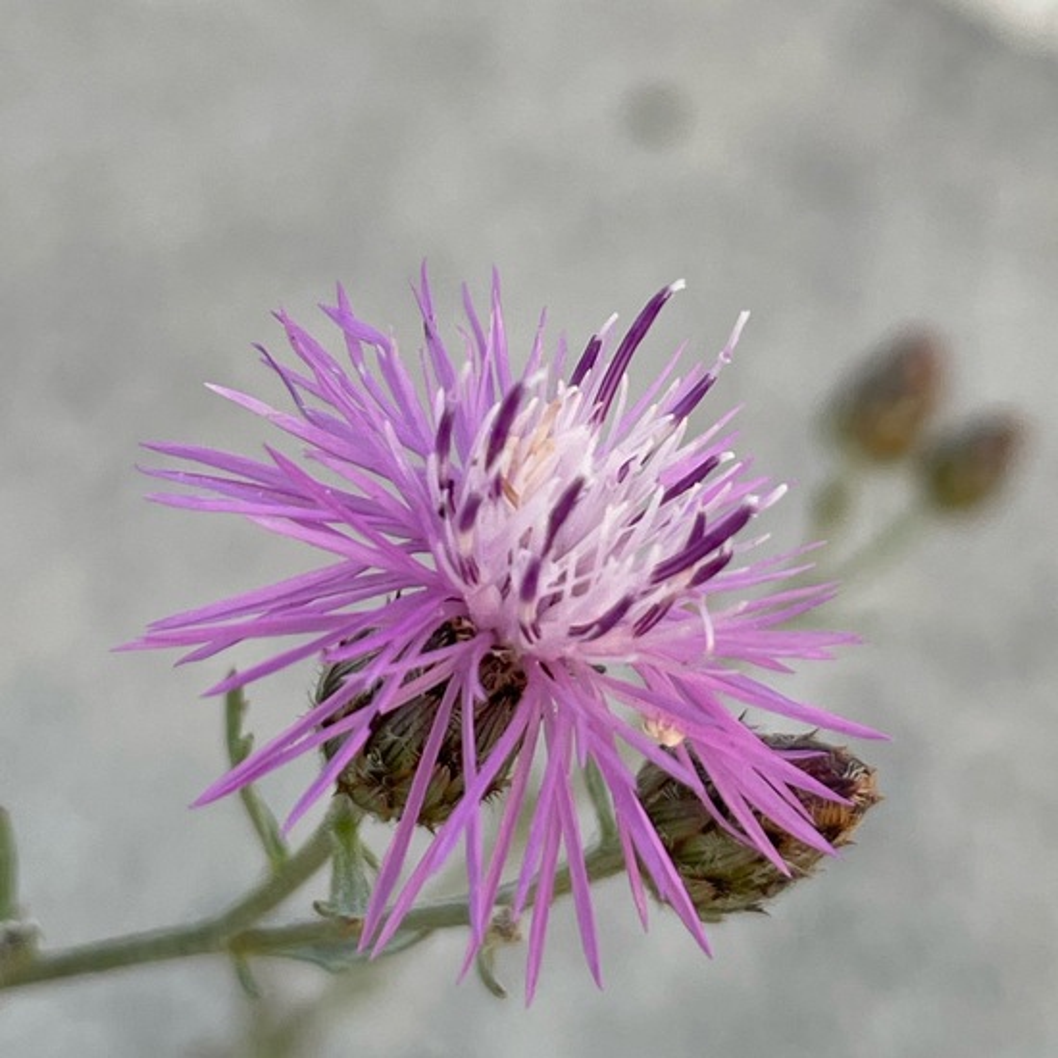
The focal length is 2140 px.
From the image, the width of the pink florets at <526, 585> is estimated at 0.029 m.
The flower bud at <737, 860> and the pink florets at <526, 585> sit about 0.015 m from each other.
